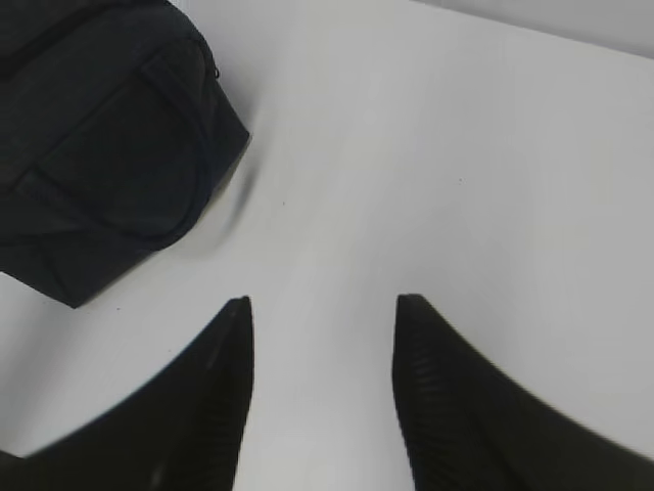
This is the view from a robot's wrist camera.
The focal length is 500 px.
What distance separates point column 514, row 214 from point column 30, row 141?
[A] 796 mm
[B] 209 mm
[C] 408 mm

[C]

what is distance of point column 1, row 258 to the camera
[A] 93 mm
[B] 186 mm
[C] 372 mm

[C]

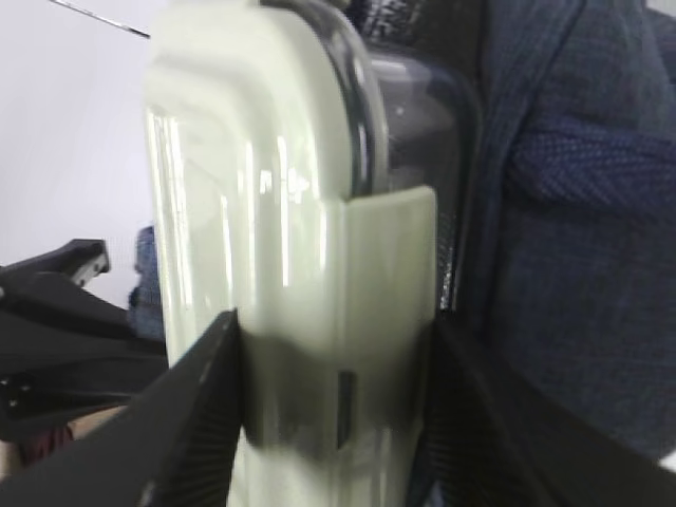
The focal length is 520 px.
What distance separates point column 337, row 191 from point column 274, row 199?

14 mm

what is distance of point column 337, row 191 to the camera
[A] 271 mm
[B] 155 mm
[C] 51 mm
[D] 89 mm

[D]

